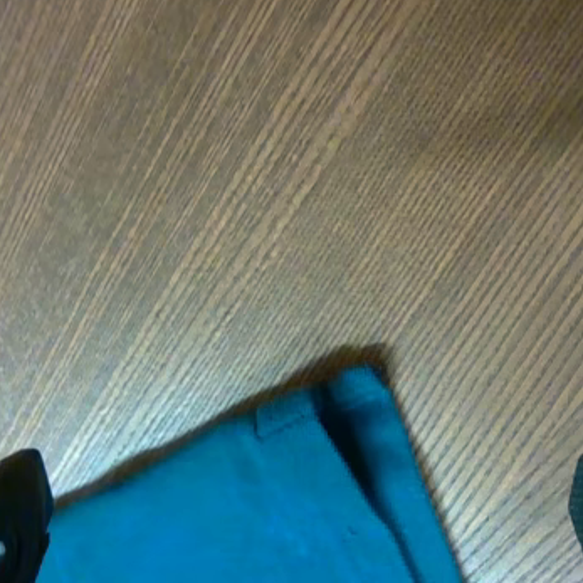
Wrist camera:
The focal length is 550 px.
- what's the in-plane offset to the blue cloth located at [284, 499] from the tool tip's line
- 1.4 cm to the left, 7.8 cm down.
- How far from the camera would you say the blue cloth is?
- 19.0 cm.
